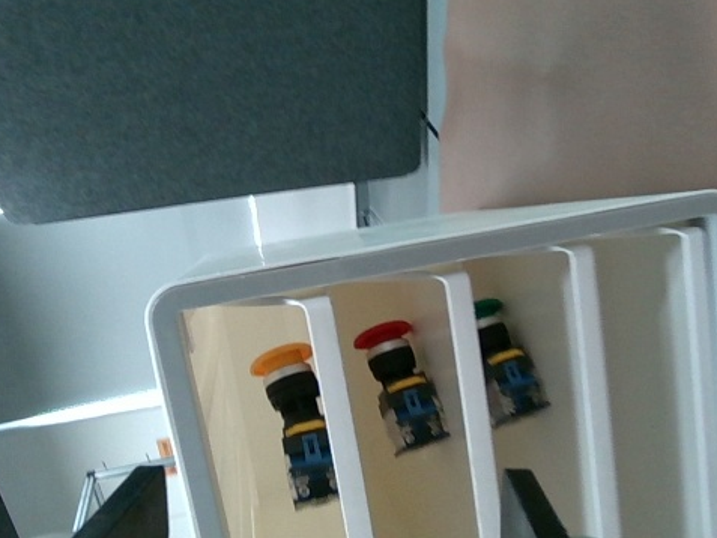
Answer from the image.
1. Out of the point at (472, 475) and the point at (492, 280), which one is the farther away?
The point at (492, 280)
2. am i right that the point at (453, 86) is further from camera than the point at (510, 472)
Yes
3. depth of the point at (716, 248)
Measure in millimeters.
About 297 mm
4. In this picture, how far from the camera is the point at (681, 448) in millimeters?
About 330 mm
